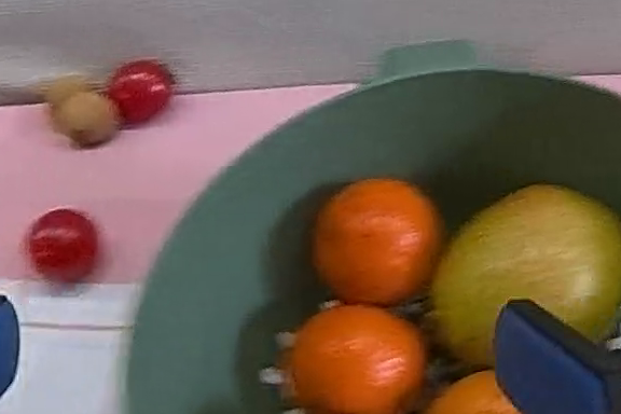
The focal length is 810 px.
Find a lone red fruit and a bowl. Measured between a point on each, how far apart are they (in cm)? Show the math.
Lone red fruit: at (64, 243), depth ≈ 32.1 cm
Bowl: at (250, 210), depth ≈ 26.3 cm
Difference across the image ≈ 8.0 cm
Depth difference = 32.1 - 26.3 = 5.8 cm
Total distance = sqrt(difference across the image^2 + depth difference^2) = sqrt(8.0^2 + 5.8^2) = 9.9 cm
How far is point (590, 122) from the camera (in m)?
0.239
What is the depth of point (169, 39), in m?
0.396
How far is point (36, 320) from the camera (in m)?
0.319
